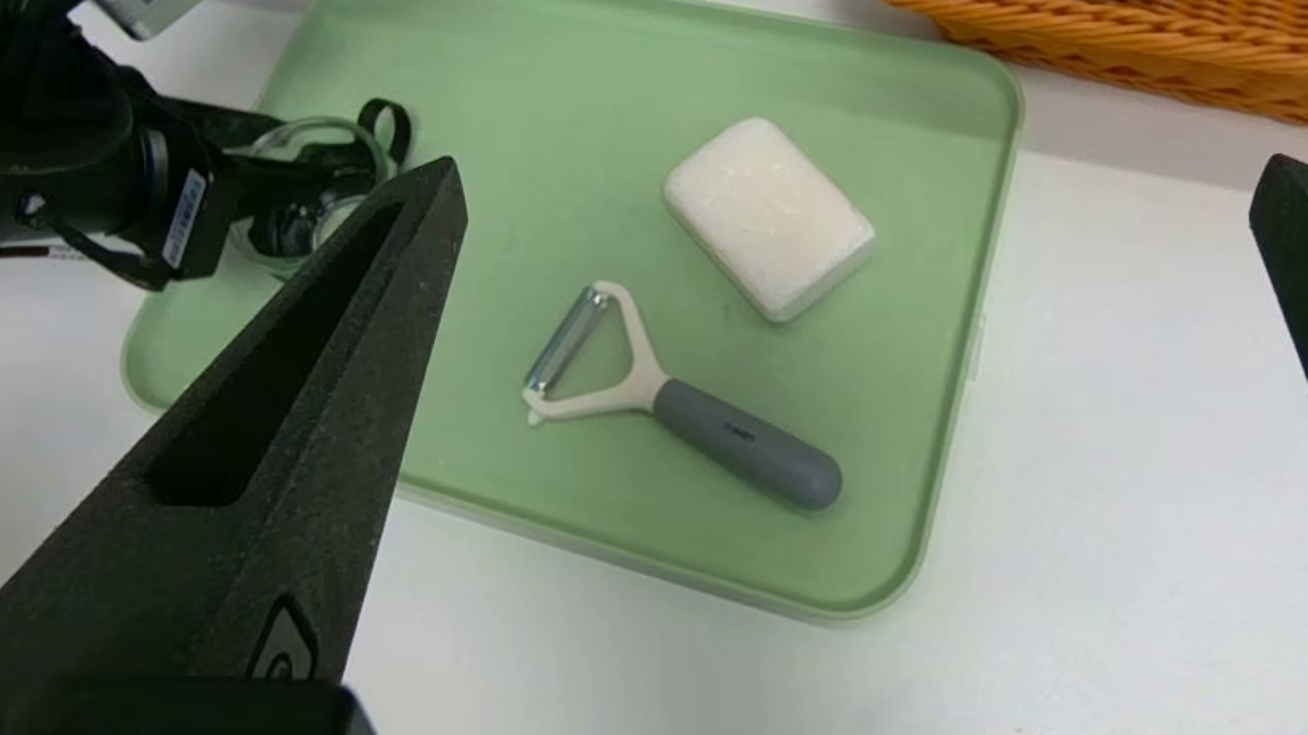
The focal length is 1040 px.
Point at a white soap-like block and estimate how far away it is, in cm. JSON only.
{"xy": [761, 206], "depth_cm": 45.8}
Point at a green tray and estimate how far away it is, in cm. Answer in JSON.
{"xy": [569, 82], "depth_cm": 53.0}
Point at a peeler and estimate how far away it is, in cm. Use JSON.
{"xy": [746, 441], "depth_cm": 41.9}
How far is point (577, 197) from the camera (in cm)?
50.1
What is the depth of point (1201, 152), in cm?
47.5
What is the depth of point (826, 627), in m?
0.41
